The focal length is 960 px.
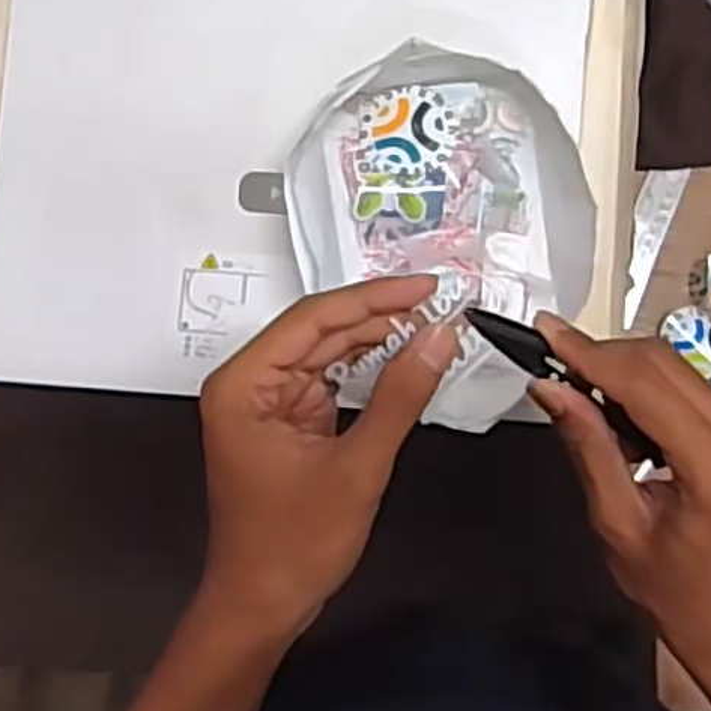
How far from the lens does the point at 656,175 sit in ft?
2.312

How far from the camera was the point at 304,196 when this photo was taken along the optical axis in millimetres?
510

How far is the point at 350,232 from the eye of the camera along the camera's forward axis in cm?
54.6

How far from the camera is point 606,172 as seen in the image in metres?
0.547

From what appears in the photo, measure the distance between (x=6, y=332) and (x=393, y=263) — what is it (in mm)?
233

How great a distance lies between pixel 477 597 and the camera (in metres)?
0.737

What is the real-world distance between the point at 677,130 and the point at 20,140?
458 millimetres

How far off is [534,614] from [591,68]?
39.9cm

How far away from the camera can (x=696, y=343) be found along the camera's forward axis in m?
0.693

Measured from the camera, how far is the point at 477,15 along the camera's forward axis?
550 millimetres

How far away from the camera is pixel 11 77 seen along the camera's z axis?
1.875 ft

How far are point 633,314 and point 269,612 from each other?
420 mm

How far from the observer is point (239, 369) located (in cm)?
36.7

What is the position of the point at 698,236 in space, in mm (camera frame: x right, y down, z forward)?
(257, -90, 708)

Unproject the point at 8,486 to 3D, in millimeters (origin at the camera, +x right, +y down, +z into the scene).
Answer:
(-240, 87, 694)

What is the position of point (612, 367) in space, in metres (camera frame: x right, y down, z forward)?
(0.097, 0.003, 0.364)

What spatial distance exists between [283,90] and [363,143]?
2.56 inches
